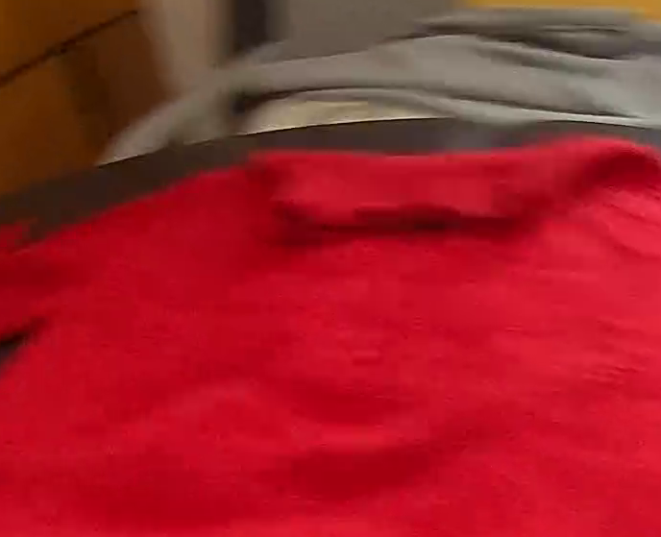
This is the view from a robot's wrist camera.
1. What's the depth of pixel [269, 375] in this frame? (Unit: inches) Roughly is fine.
The depth is 9 in.
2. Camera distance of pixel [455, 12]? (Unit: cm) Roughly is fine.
About 94 cm from the camera.
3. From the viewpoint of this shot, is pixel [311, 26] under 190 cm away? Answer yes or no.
yes
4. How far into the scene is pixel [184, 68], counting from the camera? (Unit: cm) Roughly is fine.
Looks like 158 cm.
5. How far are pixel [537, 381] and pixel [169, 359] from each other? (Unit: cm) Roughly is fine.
roughly 17 cm
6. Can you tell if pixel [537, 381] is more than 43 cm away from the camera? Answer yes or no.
no
